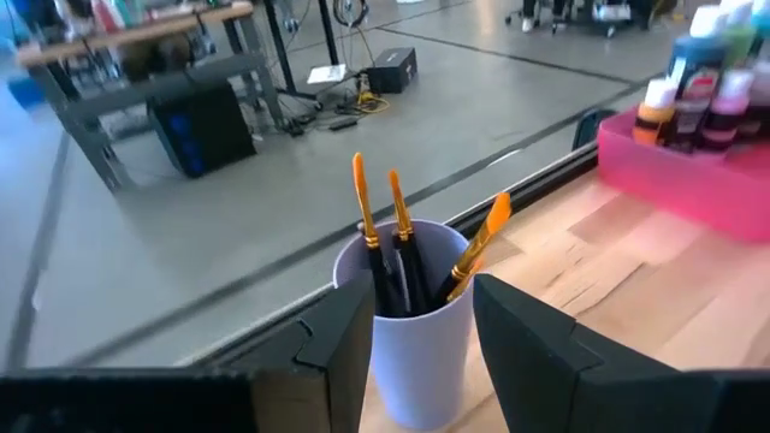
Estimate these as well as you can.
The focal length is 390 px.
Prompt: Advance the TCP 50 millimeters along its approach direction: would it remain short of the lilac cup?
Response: yes

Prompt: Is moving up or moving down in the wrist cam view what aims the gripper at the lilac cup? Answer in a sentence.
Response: Move the hand down.

